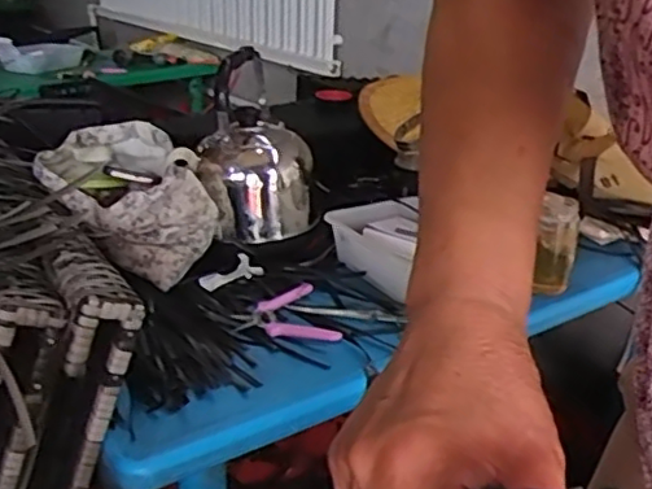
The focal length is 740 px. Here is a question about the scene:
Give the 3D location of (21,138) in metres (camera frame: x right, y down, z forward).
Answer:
(-0.527, -0.184, 1.291)

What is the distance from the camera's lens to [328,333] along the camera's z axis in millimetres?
987

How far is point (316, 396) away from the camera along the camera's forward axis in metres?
0.863

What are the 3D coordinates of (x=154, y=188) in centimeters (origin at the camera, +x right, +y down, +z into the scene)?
(-24.0, -7.8, 104.1)

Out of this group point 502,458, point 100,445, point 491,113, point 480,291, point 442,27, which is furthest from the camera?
point 100,445

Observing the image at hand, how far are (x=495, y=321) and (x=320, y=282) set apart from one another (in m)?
0.835

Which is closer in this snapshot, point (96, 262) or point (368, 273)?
point (96, 262)

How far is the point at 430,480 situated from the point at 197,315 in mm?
820

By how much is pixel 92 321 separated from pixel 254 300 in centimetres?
37.3

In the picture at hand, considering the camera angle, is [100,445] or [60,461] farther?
[60,461]

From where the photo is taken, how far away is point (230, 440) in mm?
800

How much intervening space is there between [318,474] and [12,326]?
2.894 ft

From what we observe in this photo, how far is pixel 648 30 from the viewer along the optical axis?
17.4cm

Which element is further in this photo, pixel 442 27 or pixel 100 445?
pixel 100 445

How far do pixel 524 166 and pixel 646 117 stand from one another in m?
0.123

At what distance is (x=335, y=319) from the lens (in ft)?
3.374

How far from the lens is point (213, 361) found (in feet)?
3.045

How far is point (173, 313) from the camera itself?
3.394ft

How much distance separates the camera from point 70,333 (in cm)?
73.8

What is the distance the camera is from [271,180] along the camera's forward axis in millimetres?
1204

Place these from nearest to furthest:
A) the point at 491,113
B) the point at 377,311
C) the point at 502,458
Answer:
the point at 502,458, the point at 491,113, the point at 377,311

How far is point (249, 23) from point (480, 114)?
2.556 metres

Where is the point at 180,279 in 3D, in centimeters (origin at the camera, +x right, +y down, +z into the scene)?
(-21.3, 5.2, 108.7)
